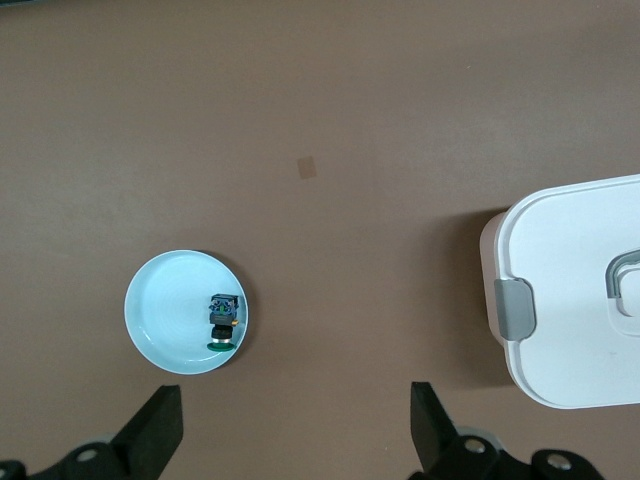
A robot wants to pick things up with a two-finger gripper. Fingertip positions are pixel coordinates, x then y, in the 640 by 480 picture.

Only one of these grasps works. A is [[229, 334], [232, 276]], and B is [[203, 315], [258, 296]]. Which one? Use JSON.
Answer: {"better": "B", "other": "too_narrow"}

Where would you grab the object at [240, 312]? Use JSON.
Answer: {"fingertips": [[206, 322], [242, 359]]}

